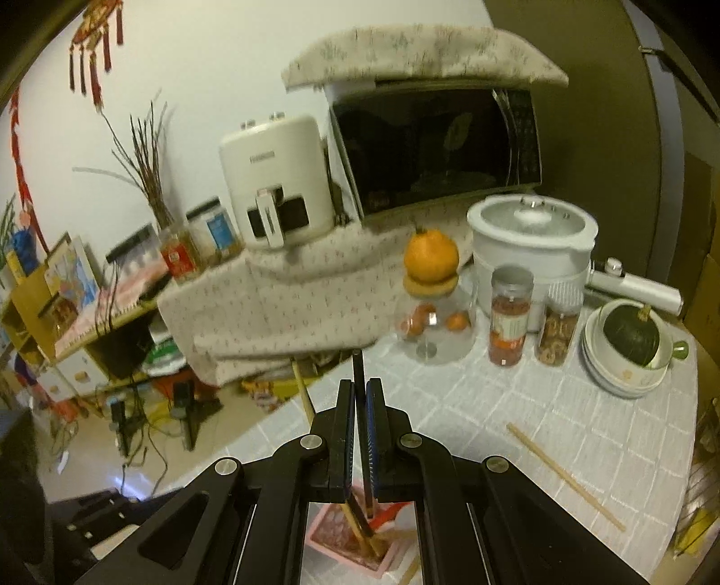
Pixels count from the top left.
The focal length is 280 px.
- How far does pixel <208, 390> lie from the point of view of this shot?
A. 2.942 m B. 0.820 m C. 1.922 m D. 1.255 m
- B
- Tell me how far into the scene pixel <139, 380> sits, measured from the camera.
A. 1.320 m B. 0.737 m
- B
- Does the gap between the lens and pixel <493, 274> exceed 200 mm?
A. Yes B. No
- A
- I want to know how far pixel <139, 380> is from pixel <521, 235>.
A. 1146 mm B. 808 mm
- A
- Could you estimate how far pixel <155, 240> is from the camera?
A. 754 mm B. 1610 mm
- A
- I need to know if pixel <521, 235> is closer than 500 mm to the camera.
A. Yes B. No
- A
